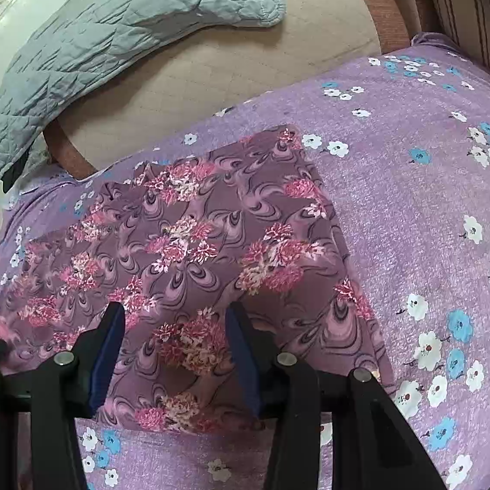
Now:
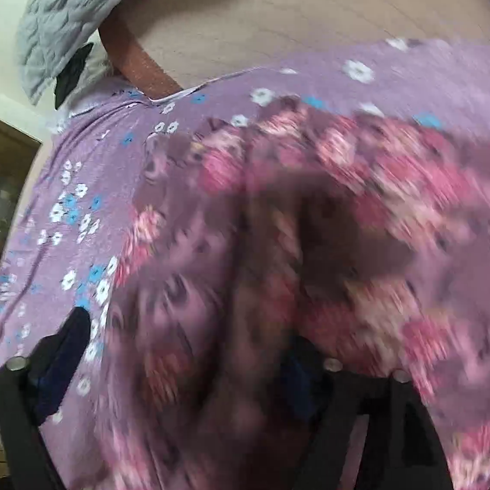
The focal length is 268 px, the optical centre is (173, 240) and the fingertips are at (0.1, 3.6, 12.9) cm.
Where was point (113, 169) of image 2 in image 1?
[55, 227]
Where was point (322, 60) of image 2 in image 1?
[174, 138]
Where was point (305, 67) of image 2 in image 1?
[165, 144]
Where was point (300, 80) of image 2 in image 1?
[160, 152]
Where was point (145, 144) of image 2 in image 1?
[75, 208]
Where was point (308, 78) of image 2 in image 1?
[164, 150]
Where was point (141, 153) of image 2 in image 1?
[72, 214]
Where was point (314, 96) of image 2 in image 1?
[164, 158]
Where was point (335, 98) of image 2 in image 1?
[174, 157]
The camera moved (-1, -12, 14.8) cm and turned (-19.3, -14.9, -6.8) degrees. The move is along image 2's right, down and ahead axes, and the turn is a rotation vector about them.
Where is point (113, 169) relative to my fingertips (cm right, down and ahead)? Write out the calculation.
Match in image 1: (55, 227)
Lens distortion: small
Corrected for the turn = (55, 227) rotated by (19.3, 14.9, 6.8) degrees = (133, 125)
Shift in y = 125 − 169 = -44 px
Pixels from centre = 125 − 240 = -115 px
Depth = (focal length × move down − pixels from centre × move ahead) ÷ shift = (268 × (-12) − (-115) × 14.8) ÷ (-44) = (-3216 − (-1702)) ÷ (-44) = -1514 ÷ (-44) = 34.4 cm
Right of the camera ≈ -8.1 cm
Down from the camera ≈ -9.6 cm
Offset = (right, down, depth) − fingertips = (-8.1, -9.6, 34.4) − (0.1, 3.6, 12.9) = (-8.2, -13.2, 21.5) cm
Is that point where the fingertips would close? no
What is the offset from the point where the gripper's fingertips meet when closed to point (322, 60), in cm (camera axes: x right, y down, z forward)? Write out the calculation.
Match in image 1: (174, 138)
Lens distortion: too large to triangulate
Depth by eye ≈ 17.4 cm
Right of the camera ≈ 13.6 cm
Down from the camera ≈ -16.5 cm
Offset = (right, down, depth) − fingertips = (13.6, -16.5, 17.4) − (0.1, 3.6, 12.9) = (13.5, -20.1, 4.5) cm
Is that point where the fingertips would close? no
